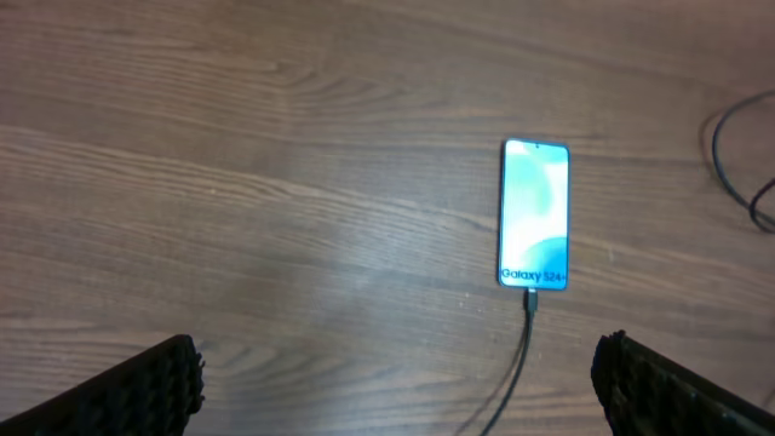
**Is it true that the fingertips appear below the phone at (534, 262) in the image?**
Yes

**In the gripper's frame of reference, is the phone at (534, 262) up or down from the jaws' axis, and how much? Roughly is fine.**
Down 15 centimetres

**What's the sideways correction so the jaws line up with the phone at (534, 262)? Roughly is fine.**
Right 15 centimetres

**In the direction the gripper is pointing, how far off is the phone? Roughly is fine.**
28 centimetres

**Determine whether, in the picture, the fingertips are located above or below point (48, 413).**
Above

